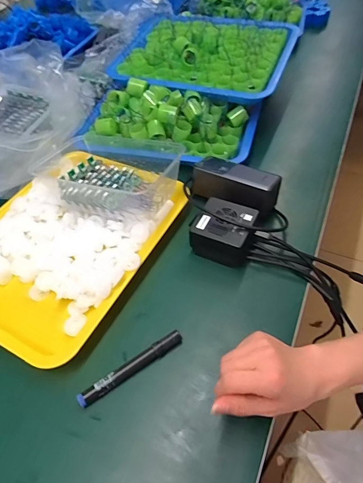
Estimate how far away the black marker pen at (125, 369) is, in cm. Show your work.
Edges: (78, 404), (180, 335)
True size across the line of sight ≈ 14.0 cm
Apparent size = √((180 − 78)² + (404 − 335)²) = 123 px
Focal length ≈ 350 px
Depth = focal length × true size ÷ apparent size = 350 × 14.0 ÷ 123 = 39.8 cm
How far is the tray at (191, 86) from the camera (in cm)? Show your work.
Edges: (118, 56), (285, 68)
True size across the line of sight ≈ 33.3 cm
Apparent size = √((285 − 118)² + (68 − 56)²) = 167 px
Depth = focal length × true size ÷ apparent size = 350 × 33.3 ÷ 167 = 69.8 cm
